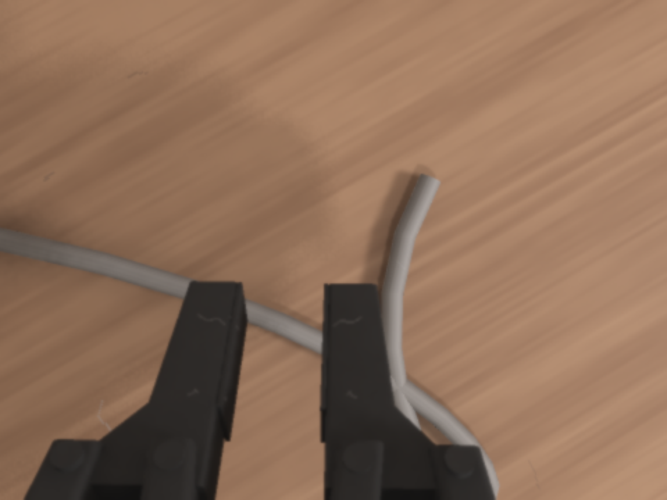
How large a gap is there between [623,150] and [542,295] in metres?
0.052

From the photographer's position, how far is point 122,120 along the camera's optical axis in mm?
169

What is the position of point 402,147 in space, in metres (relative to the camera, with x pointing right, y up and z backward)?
(0.020, 0.030, -0.179)

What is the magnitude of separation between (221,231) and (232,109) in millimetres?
35

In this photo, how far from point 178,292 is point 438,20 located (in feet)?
0.358

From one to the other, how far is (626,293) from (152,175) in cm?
15.1

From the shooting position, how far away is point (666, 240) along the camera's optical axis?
0.192m

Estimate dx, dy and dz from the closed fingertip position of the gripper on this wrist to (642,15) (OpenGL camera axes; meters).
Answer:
(0.105, 0.082, -0.062)

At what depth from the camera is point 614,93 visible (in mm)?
185

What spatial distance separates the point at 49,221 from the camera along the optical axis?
6.67 inches

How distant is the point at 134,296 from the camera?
0.571 ft

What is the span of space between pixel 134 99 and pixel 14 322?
0.236ft

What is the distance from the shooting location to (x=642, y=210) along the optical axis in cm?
19.0

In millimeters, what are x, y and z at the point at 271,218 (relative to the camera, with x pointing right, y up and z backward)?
(-18, 9, -176)

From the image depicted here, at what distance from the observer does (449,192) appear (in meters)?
0.182

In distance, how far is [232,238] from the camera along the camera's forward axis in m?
0.176

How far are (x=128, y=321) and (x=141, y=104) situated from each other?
0.204 ft

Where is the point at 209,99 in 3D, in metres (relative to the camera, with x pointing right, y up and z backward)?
(-0.035, 0.043, -0.171)

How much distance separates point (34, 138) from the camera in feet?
0.547
